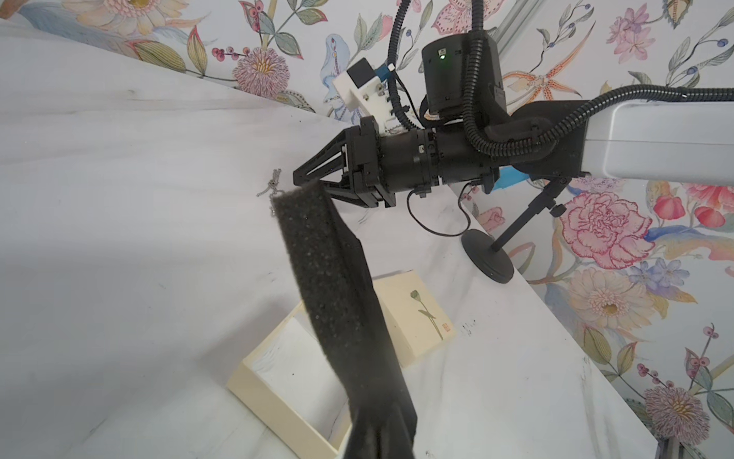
Operator: Estimate the camera's range to the black stand at 488,257. Report lengths in centimetres. Round it. Use a full sentence.
Robot: The black stand at 488,257 appears at a camera distance of 60 centimetres.
Operator: Compute the depth of the spot at 426,302 in camera coordinates. Report lengths in centimetres. Round it. Use a full sentence.
Robot: The distance between the lens and the spot at 426,302 is 39 centimetres.
Operator: Range to the spot at 78,411? Report lengths in centimetres. Round it. Use a full sentence.
Robot: The z-distance from the camera to the spot at 78,411 is 20 centimetres.
Operator: The spot at 88,246 — depth? Report lengths in centimetres. Round it. Use a full sentence.
Robot: Looking through the camera, the spot at 88,246 is about 26 centimetres away.
Operator: Range to the spot at 672,13? Report lengths in centimetres. Round it. Use a full sentence.
Robot: The scene depth at the spot at 672,13 is 57 centimetres.
Operator: From where this photo was taken, how far away is the spot at 481,317? Report lengths in centimetres. Round it. Use a full sentence.
Robot: The spot at 481,317 sits 49 centimetres from the camera.
Operator: The spot at 293,35 — depth? Report lengths in centimetres. Round it. Use a full sentence.
Robot: The estimated depth of the spot at 293,35 from the camera is 55 centimetres.
Operator: depth of the spot at 233,84
Report lengths in centimetres. Round it. Use a full sentence.
Robot: The spot at 233,84 lies at roughly 56 centimetres from the camera.
